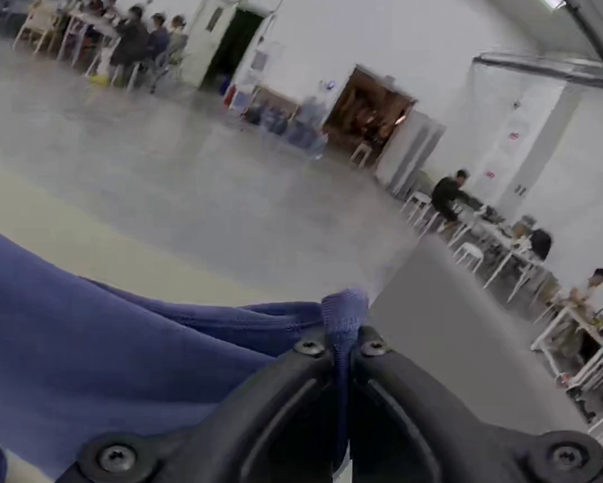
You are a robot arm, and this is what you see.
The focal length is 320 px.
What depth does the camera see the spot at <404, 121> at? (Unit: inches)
About 246.0 in.
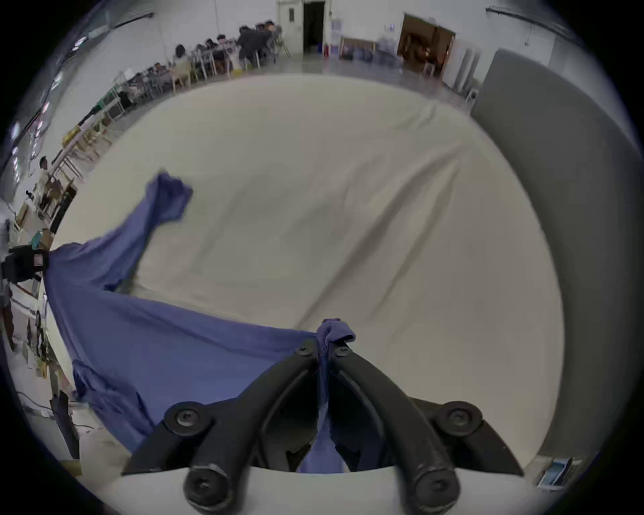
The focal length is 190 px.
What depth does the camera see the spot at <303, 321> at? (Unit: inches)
About 8.4 in.
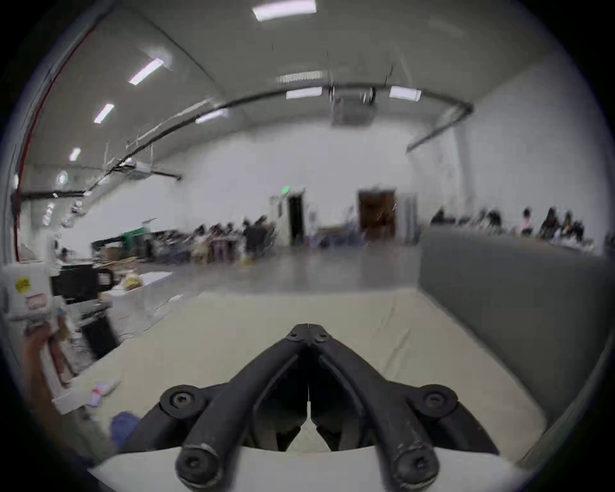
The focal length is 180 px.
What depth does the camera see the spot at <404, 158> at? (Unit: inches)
About 237.8 in.
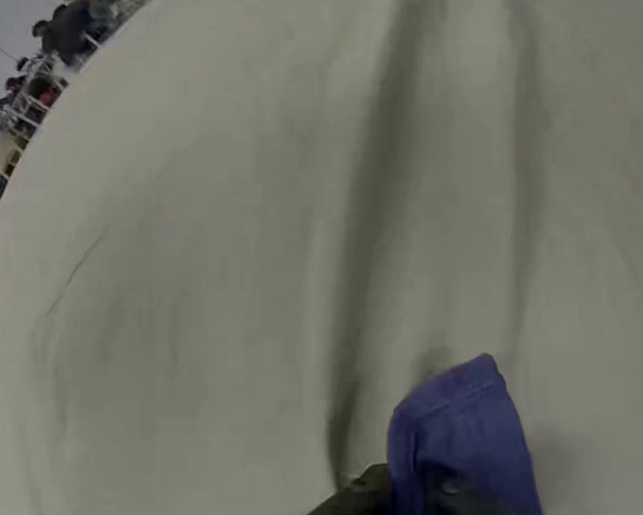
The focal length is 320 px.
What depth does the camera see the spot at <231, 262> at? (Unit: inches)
About 5.6 in.
